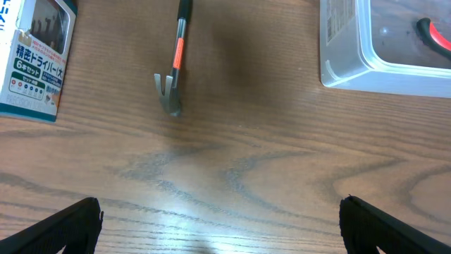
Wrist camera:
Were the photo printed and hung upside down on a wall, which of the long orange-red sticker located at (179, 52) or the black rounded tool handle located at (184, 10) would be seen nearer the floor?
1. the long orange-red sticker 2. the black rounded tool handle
2
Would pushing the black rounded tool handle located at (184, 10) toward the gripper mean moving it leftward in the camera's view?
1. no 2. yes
1
